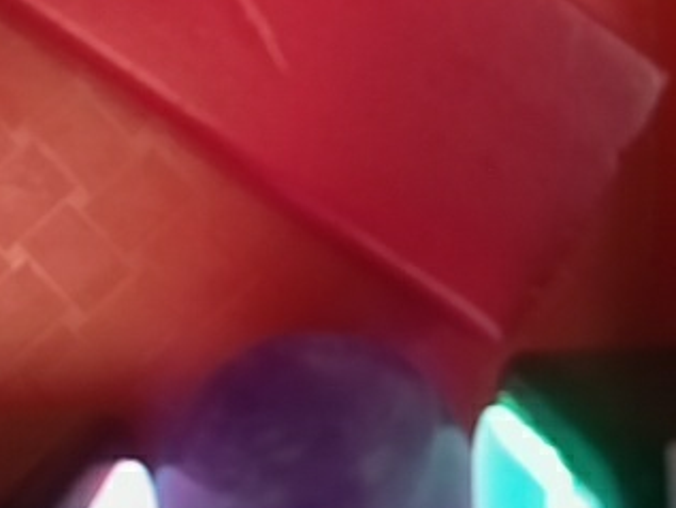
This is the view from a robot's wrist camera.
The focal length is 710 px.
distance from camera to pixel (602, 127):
62 mm
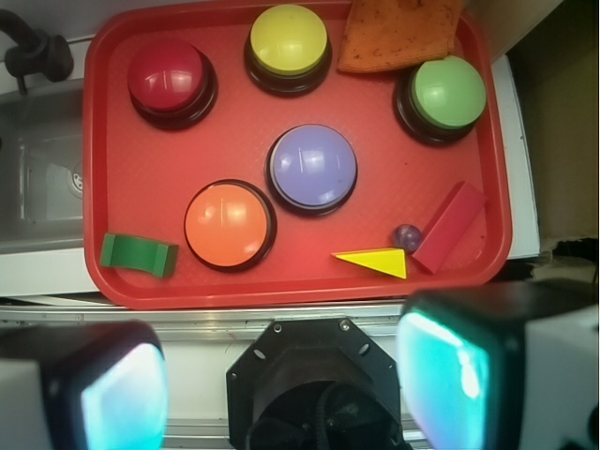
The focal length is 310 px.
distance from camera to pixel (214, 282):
293 mm
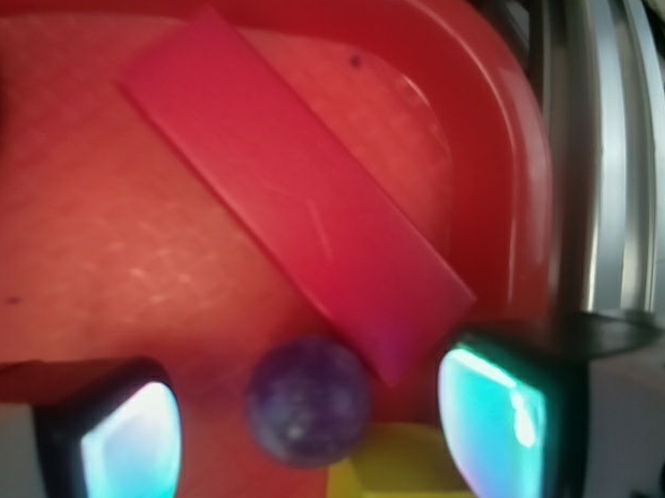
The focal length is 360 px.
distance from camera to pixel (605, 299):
82 mm
